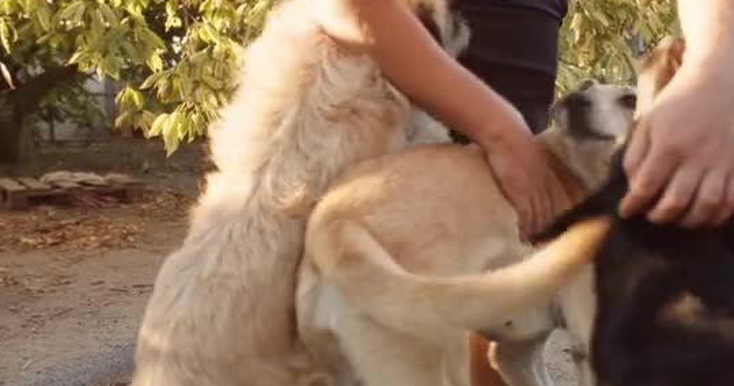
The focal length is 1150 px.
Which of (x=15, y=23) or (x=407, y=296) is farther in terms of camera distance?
(x=15, y=23)

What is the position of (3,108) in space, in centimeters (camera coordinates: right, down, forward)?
(-312, -73, 985)

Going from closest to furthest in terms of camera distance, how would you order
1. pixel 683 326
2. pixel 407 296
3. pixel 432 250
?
pixel 683 326 < pixel 407 296 < pixel 432 250

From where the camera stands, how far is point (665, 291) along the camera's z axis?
1.38 meters

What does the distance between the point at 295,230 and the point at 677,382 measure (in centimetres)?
95

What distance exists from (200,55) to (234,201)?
6.93 feet

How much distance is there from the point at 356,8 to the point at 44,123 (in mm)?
10078

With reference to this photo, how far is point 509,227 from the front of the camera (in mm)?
2065

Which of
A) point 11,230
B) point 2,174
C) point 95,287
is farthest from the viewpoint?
point 2,174

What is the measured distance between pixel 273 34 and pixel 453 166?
530 mm

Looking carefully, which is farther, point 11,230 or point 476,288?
point 11,230

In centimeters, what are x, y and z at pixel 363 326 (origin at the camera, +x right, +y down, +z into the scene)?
(-1, 22, 192)

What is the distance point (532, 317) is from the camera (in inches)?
84.5

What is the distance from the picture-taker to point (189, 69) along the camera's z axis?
4196mm

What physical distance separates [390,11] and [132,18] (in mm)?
2697

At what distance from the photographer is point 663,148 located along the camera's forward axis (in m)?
1.41

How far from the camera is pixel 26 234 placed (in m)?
7.09

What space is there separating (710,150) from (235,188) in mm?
1013

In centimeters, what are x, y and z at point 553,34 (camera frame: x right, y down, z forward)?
(43, -36, 263)

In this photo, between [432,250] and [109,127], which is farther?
[109,127]

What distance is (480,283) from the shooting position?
1.51 meters

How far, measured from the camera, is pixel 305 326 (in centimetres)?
205

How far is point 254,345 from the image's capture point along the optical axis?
205cm
